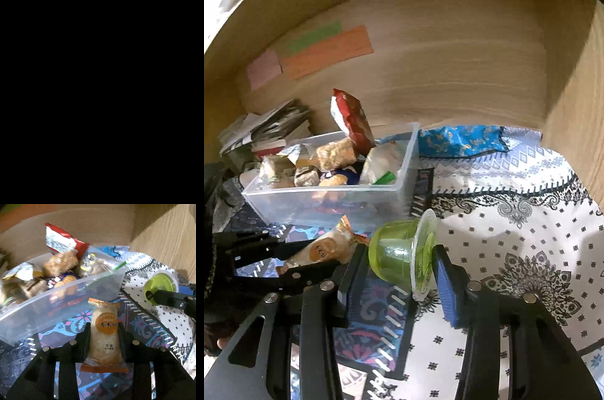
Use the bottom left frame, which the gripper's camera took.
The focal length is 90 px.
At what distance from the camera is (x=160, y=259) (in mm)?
254

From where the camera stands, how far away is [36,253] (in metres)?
0.23

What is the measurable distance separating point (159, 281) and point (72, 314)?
0.483 feet

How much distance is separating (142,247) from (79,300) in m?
0.35

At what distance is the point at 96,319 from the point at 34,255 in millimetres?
303

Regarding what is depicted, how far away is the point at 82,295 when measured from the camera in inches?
5.19

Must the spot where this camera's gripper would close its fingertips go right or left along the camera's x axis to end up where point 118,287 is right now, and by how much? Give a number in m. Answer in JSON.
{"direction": "right", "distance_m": 0.029}

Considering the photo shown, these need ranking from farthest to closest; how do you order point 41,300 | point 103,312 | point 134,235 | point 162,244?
1. point 134,235
2. point 162,244
3. point 103,312
4. point 41,300

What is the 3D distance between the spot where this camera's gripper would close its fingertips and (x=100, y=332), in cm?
2.9

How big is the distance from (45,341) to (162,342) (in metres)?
0.19

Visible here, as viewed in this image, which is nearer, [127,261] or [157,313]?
[157,313]

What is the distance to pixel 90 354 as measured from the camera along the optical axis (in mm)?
85

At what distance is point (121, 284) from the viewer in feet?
0.55

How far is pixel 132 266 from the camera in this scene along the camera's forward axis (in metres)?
0.29

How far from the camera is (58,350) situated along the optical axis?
2.88 inches

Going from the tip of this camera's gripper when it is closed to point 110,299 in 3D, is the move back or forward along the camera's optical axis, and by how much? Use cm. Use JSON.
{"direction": "forward", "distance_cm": 5.5}

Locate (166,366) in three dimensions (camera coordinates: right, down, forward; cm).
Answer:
(5.0, 4.9, 4.1)

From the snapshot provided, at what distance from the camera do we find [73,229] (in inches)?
9.04

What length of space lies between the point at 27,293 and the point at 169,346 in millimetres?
248

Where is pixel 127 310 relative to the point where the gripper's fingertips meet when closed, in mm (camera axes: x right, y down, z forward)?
(45, -18, 38)

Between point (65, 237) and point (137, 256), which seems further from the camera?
point (137, 256)

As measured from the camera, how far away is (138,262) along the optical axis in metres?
0.30

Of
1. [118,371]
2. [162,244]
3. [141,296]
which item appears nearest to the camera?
[118,371]

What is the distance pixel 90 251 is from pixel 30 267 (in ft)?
0.52

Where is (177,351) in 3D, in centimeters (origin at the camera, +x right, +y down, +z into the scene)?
(13.5, 8.8, 9.8)

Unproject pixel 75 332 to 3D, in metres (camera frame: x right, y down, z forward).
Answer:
(-0.037, 0.047, 0.138)

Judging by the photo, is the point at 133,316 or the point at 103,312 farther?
the point at 133,316
